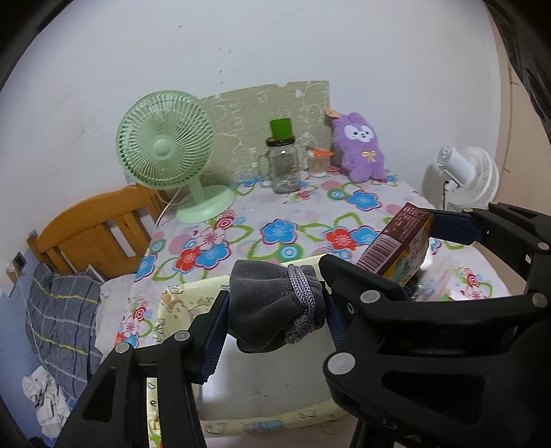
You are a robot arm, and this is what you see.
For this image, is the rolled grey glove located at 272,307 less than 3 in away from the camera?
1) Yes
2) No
2) No

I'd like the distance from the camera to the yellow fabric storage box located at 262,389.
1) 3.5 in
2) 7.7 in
2) 7.7 in

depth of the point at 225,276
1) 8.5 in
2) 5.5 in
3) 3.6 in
1) 8.5 in

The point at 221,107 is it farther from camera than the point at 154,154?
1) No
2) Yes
2) Yes

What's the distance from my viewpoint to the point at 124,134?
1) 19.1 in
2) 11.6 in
2) 11.6 in

